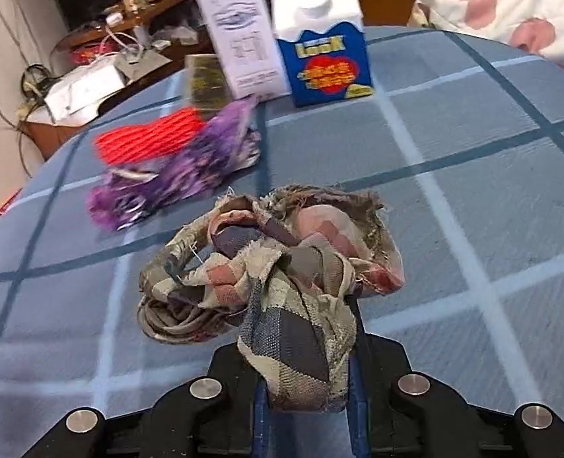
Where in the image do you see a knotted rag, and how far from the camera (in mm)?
[282, 276], 109 mm

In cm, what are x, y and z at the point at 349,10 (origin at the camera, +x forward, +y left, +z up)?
(28.9, -5.2, 17.4)

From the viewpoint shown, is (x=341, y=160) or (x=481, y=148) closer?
(x=481, y=148)

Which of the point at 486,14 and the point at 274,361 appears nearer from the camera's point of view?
the point at 274,361

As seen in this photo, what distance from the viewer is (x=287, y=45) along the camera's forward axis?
311mm

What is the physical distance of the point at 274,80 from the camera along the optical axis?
36.1cm

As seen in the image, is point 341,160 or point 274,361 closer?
point 274,361

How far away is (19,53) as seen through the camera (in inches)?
46.64

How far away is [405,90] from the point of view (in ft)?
1.063

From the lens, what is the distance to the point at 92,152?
388 millimetres

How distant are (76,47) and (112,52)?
347mm

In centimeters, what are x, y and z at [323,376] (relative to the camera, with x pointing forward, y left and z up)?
(9.4, -1.0, -3.6)

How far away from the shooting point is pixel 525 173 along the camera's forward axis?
222 mm

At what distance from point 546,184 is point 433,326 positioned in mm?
119

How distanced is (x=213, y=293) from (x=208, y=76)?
13.66 inches

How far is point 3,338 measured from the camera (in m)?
0.238

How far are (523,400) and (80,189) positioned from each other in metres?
0.372

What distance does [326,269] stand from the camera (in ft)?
0.380
